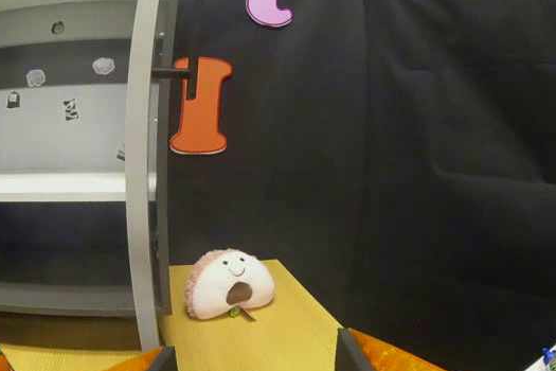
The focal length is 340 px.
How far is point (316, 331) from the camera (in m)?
0.696
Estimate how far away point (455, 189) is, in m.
0.867
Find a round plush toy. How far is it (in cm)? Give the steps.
Position in the image: (231, 283)
Endpoints: (185, 290), (268, 271)
Apparent span = √((268 − 185)² + (290 − 271)²) = 85 px
Real span ≈ 19.1 cm
Depth = focal length × real span / apparent span = 340 × 19.1 / 85 = 76.4 cm
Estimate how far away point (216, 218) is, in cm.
99.7
